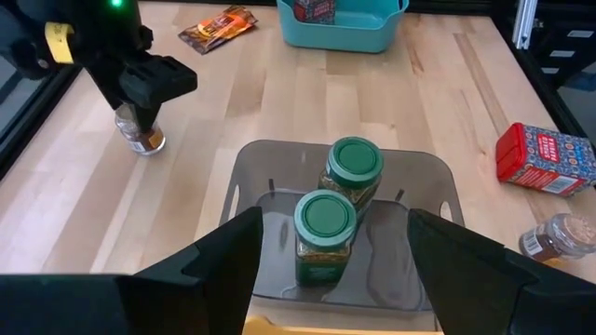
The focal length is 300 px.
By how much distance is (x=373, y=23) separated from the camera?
55.8 cm

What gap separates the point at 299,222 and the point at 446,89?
0.383 meters

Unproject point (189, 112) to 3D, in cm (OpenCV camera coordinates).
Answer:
(-15.7, -8.3, 42.6)

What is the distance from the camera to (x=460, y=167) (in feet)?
1.248

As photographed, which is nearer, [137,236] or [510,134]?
[137,236]

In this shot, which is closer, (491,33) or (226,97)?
(226,97)

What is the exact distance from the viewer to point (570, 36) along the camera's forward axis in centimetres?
61.5

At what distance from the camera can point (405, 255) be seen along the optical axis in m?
0.312

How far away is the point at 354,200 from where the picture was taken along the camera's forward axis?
251mm

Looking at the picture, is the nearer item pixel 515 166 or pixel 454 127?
pixel 515 166

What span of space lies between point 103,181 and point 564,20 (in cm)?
86.1

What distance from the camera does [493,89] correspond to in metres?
0.473

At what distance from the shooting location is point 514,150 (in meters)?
0.350

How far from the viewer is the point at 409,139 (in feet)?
1.334

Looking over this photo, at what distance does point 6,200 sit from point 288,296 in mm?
337

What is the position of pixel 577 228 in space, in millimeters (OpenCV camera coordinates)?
(250, 52, 269)

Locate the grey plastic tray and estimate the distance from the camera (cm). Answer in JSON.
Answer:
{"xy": [392, 256], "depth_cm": 31.1}

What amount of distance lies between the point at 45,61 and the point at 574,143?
528mm
